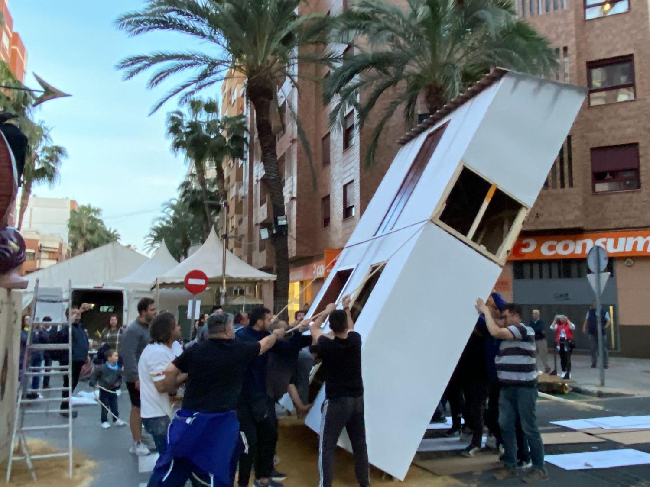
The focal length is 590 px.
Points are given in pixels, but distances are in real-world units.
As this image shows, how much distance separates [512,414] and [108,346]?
736cm

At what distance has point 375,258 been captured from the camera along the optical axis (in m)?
7.65

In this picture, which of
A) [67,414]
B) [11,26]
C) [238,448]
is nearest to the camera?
[238,448]

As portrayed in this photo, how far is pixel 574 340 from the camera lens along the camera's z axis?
2043 centimetres

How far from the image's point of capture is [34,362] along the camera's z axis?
13.4 meters

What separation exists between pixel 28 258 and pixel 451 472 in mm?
71517

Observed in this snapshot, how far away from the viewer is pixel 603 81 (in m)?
20.9

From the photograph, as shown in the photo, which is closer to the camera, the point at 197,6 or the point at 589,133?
the point at 197,6

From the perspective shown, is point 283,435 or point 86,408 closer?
point 283,435

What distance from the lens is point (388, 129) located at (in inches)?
916

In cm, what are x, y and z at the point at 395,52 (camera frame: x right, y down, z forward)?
(198, -535, 1656)

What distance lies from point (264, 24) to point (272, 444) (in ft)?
47.3

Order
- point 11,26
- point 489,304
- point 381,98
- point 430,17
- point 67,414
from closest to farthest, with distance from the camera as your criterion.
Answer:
1. point 489,304
2. point 67,414
3. point 430,17
4. point 381,98
5. point 11,26

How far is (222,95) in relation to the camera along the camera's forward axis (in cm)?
5934

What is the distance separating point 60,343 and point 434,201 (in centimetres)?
621

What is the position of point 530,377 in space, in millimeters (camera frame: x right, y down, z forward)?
(2156, 1407, 6189)

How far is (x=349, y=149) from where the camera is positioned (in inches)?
982

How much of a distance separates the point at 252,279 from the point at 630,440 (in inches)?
597

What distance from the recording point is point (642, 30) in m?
20.0

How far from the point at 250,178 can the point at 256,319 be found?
34521 millimetres

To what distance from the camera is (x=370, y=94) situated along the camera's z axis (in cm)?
1825

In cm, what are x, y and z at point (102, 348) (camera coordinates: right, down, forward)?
(-342, 162, 926)

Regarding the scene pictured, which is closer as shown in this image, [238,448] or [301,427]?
[238,448]
